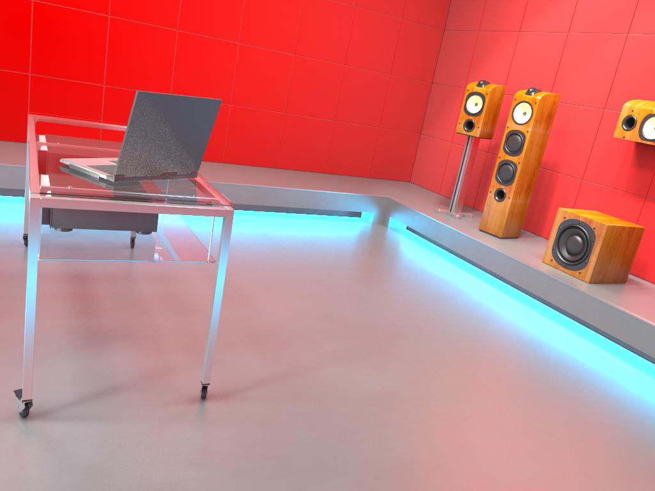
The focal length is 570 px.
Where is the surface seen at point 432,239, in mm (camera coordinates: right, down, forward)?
(850, -47, 4610)

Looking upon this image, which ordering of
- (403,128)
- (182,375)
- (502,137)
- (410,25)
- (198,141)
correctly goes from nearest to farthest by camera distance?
(198,141)
(182,375)
(502,137)
(410,25)
(403,128)

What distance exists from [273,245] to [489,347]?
5.19 ft

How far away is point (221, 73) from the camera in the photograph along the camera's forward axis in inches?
184

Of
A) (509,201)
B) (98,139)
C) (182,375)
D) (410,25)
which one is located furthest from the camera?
(410,25)

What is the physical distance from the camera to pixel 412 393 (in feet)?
7.29

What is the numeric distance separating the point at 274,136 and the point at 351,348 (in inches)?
117

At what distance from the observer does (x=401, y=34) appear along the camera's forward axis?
17.3 feet

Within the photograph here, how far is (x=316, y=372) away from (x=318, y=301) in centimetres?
74

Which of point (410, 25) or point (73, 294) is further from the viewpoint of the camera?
point (410, 25)

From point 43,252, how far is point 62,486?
64 centimetres

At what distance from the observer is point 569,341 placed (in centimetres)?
306

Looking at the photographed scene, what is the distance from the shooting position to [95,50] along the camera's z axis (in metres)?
4.21

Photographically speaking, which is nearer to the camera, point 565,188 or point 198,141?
point 198,141

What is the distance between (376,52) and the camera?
17.1ft

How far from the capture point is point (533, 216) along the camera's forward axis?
445 cm

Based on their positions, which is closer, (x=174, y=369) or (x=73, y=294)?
(x=174, y=369)

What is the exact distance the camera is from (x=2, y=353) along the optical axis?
6.46 ft

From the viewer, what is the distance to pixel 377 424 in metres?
1.97

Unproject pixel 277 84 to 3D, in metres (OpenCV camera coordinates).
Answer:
(-0.43, -1.39, 4.90)

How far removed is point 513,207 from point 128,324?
2759mm

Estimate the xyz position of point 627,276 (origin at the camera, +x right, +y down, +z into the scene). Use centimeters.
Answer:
(183, 19, 346)

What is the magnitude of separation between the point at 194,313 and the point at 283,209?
2203 millimetres
